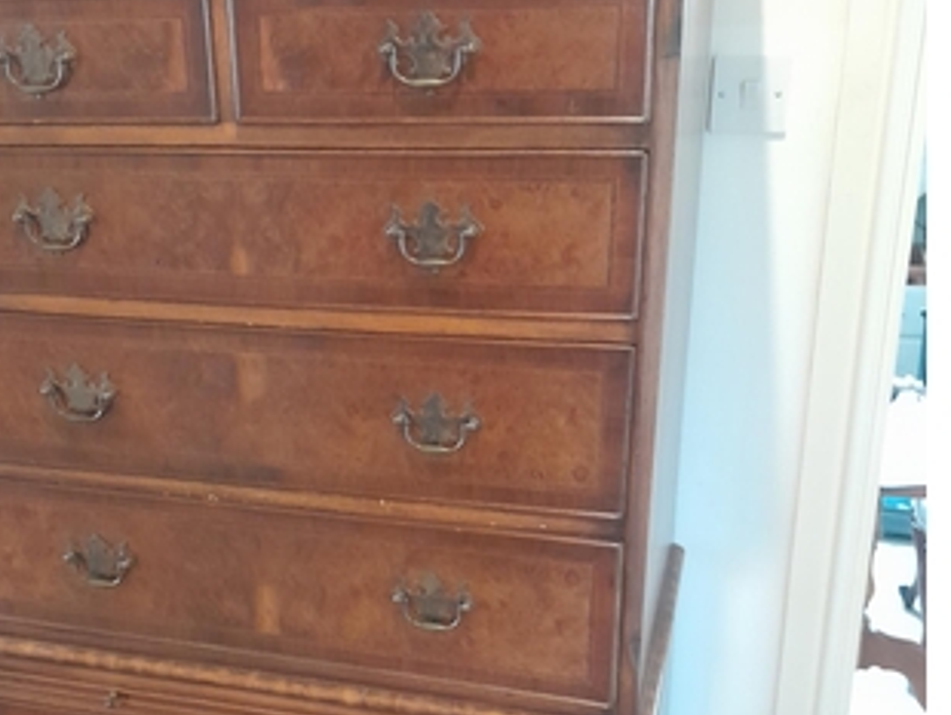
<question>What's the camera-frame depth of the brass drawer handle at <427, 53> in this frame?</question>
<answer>167 cm.</answer>
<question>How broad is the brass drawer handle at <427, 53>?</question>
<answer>9 cm.</answer>
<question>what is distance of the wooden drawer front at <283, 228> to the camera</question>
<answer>178 cm.</answer>
